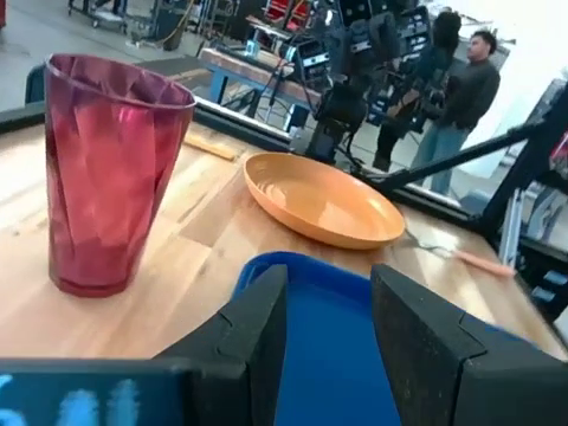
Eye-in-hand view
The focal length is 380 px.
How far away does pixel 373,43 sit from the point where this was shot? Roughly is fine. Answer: I'd estimate 50 cm.
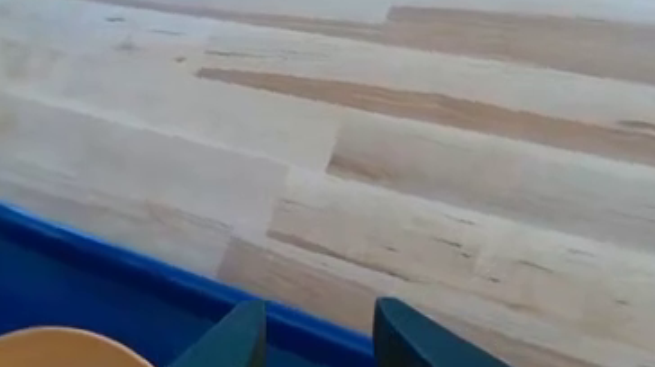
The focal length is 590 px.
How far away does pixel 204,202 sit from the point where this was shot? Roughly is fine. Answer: I'd estimate 37 cm.
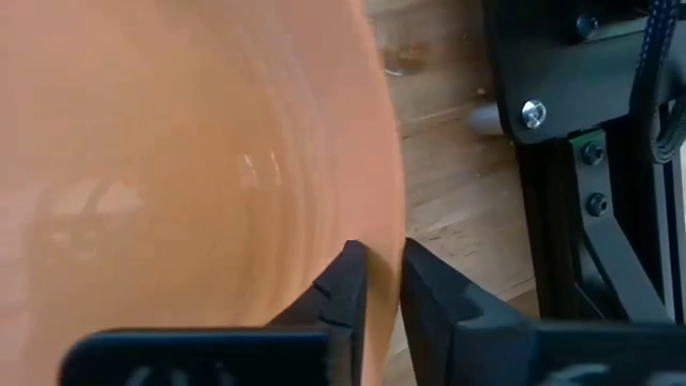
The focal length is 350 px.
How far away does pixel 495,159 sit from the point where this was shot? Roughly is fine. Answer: I'd estimate 15 cm.
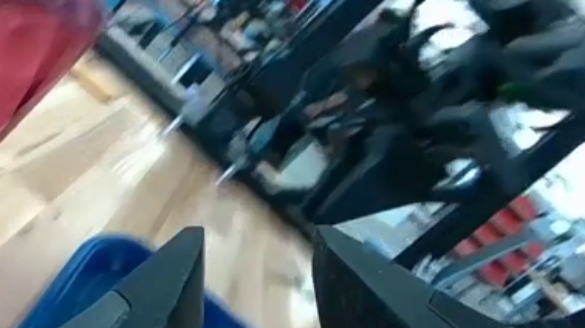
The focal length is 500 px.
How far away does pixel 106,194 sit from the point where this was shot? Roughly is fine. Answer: I'd estimate 45 cm.
